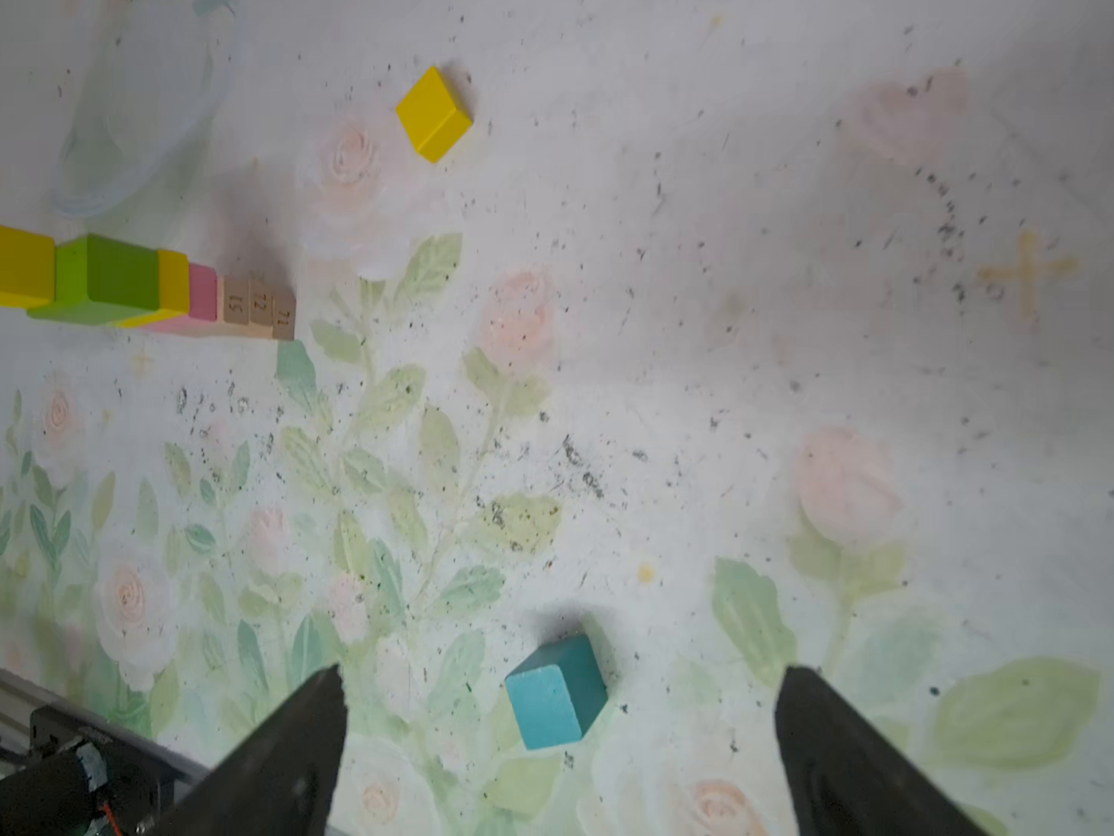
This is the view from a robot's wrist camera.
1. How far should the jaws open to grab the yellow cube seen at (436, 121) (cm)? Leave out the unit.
3.4
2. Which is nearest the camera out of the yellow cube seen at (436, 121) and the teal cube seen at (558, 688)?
teal cube
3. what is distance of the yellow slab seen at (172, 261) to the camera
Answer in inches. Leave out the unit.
10.5
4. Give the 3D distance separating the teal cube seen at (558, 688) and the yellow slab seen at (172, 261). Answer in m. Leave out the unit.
0.275
